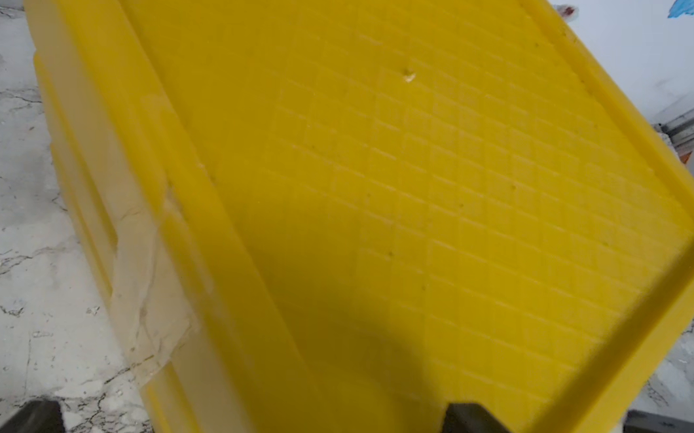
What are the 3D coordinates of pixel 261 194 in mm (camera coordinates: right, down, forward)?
(-21, -5, 105)

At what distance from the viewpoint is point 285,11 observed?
12.9cm

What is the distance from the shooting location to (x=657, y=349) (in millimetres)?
150

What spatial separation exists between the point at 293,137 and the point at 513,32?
106mm

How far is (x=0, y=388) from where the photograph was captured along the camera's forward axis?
0.228 meters

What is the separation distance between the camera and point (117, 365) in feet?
0.866

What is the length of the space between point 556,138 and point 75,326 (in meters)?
0.274

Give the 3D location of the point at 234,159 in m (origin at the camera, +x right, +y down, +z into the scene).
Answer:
(-0.028, -0.013, 0.105)

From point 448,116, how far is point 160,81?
0.290ft

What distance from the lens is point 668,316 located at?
0.509ft

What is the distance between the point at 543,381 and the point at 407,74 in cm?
8.6

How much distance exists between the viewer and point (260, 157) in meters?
0.108

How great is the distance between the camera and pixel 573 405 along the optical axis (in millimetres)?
129

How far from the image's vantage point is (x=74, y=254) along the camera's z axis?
0.886 feet

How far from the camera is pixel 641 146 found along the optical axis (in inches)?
7.11

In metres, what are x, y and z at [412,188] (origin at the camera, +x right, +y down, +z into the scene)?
(0.016, -0.008, 0.127)

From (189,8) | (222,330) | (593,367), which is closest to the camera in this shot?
(222,330)

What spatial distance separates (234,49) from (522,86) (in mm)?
103

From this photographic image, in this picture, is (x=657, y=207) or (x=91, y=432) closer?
(x=657, y=207)

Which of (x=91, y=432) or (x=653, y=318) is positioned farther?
(x=91, y=432)

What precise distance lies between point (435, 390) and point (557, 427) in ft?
0.114

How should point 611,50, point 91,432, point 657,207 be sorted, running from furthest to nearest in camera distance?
point 611,50 > point 91,432 > point 657,207

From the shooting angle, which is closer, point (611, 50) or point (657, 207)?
point (657, 207)
